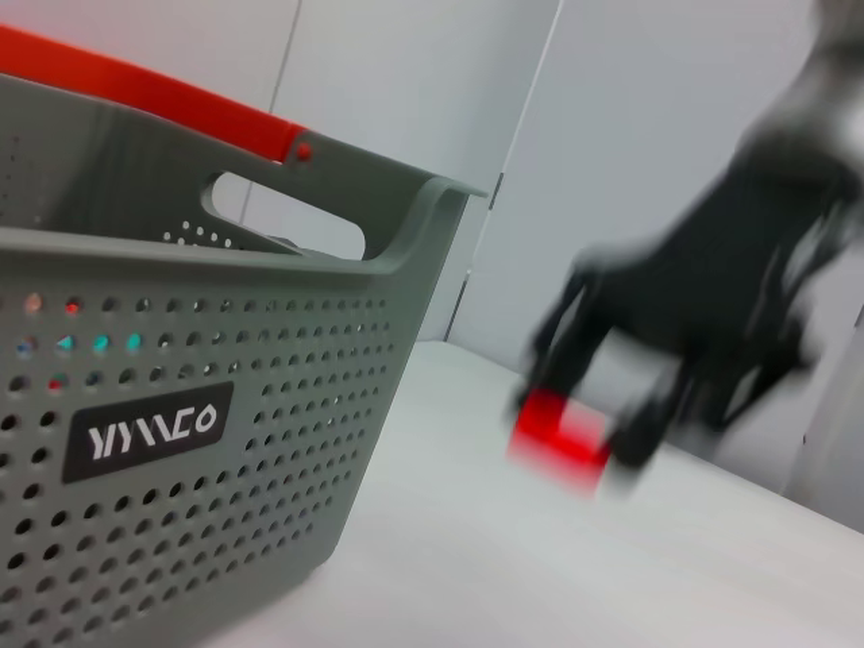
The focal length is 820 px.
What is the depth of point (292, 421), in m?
0.301
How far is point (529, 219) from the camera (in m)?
0.931
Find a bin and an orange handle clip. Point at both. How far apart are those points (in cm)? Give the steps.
Bin: pixel (191, 353), depth ≈ 24.0 cm
Orange handle clip: pixel (149, 97), depth ≈ 47.2 cm
Difference in the image plane ≈ 16.4 cm
Depth difference = 47.2 − 24.0 = 23.2 cm
Distance = √(difference in the image plane² + depth difference²) = √(16.4² + 23.2²) = 28.4 cm
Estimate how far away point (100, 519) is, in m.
0.235
